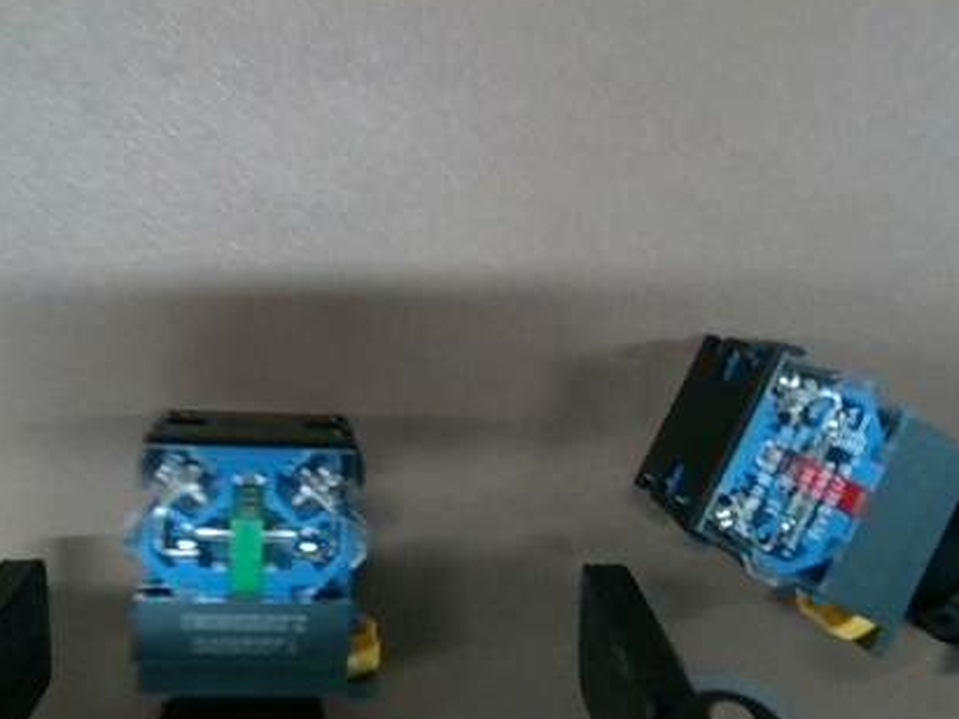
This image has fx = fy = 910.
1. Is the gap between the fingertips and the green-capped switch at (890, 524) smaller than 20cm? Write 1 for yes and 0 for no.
1
